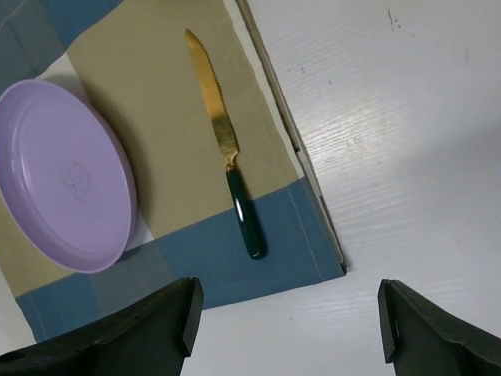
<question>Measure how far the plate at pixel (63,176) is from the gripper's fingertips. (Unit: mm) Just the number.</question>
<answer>383</answer>
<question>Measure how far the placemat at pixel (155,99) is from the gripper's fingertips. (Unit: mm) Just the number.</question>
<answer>274</answer>
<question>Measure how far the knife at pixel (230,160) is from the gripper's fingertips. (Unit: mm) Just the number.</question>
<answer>213</answer>
